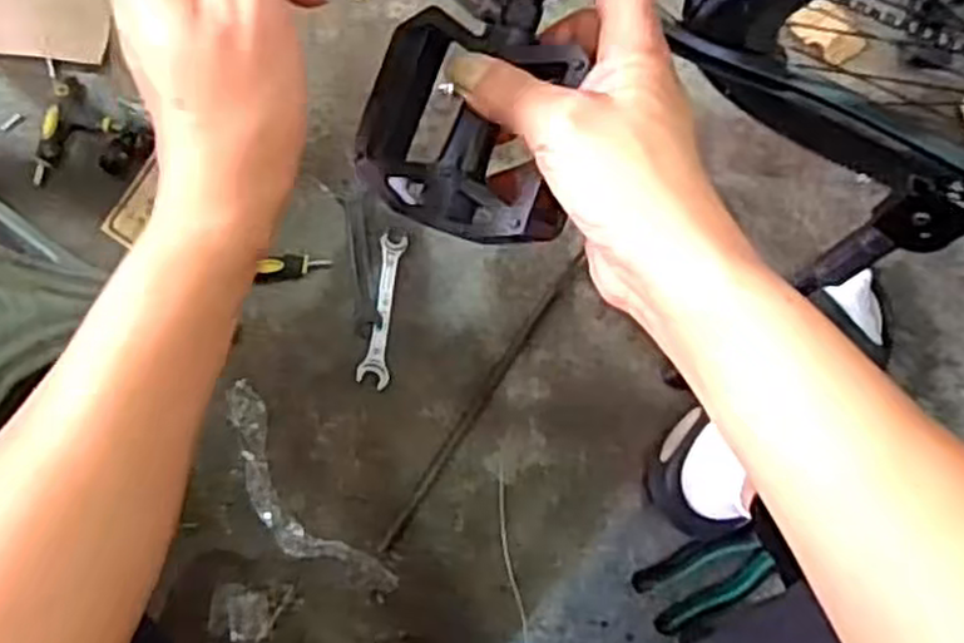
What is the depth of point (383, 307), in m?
0.814
